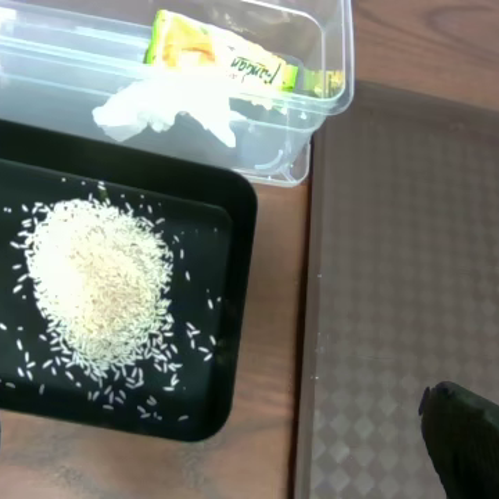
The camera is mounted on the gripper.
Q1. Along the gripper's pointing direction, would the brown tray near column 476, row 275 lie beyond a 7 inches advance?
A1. yes

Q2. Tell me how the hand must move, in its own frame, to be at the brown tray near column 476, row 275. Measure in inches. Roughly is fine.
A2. Move the gripper 9 inches to the right, 4 inches down and 10 inches forward.

